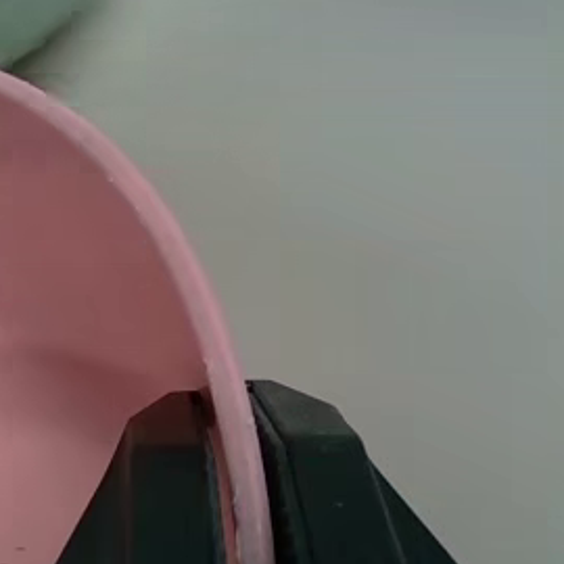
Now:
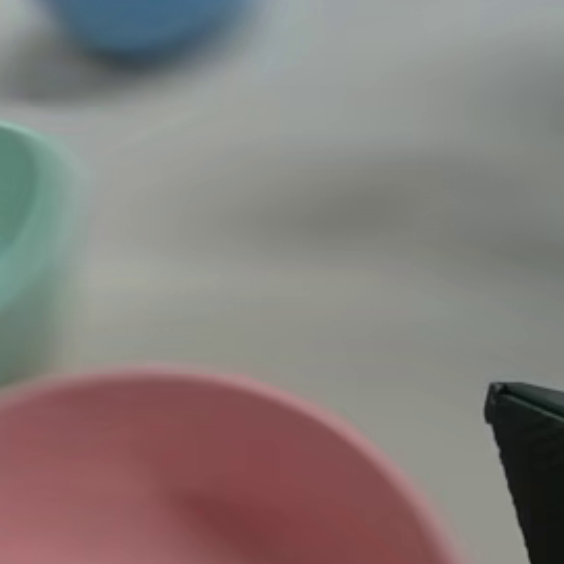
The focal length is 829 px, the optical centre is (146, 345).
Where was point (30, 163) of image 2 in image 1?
out of view
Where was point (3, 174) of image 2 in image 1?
out of view
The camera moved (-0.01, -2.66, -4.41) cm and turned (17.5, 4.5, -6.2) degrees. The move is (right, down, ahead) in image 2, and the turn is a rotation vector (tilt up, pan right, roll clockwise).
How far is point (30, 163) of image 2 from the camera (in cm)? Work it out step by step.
In image 1: out of view, so can't triangulate
Estimated depth ≈ 27.1 cm
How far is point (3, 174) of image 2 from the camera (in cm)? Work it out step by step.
In image 1: out of view, so can't triangulate
Estimated depth ≈ 28.7 cm
